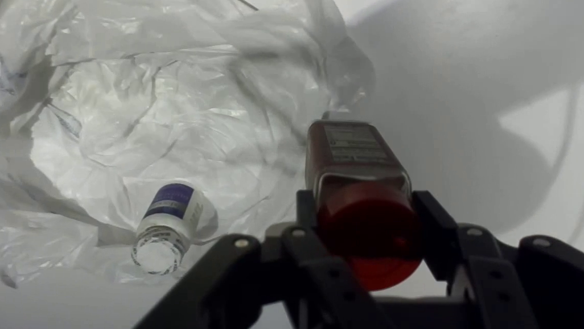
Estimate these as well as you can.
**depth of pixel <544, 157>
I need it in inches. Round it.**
~14 in

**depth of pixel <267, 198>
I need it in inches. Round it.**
~14 in

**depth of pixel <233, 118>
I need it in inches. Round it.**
~13 in

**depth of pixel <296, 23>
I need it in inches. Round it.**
~12 in

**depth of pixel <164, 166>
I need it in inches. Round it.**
~14 in

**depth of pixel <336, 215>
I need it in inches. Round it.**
~6 in

